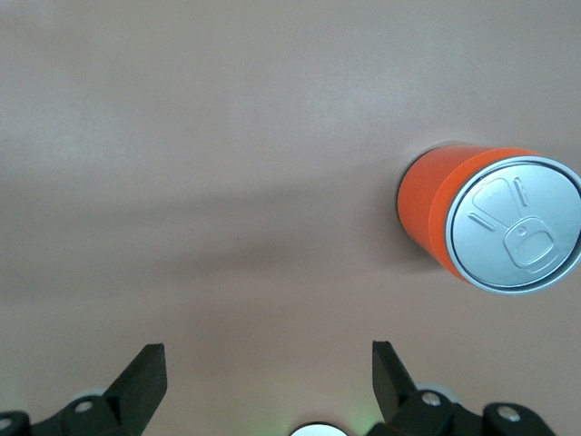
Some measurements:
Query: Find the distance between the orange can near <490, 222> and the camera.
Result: Depth: 0.397 meters.
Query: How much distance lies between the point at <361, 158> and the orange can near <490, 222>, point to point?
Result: About 0.247 meters.
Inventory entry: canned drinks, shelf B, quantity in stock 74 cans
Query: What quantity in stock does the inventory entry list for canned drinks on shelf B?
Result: 74 cans
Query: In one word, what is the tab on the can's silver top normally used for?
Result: Opening
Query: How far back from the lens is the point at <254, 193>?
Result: Around 0.616 meters.
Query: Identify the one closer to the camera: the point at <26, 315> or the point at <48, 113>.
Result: The point at <48, 113>, it seems.
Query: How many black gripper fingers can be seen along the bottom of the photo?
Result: Two fingers
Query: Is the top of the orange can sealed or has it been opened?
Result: The top of the can is sealed.
